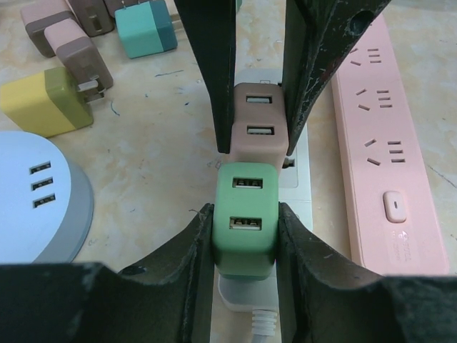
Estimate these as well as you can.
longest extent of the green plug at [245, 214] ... 4.8 cm.
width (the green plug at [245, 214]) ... 2.5 cm.
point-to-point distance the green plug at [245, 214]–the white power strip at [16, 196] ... 14.6 cm.
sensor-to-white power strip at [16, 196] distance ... 17.8 cm.
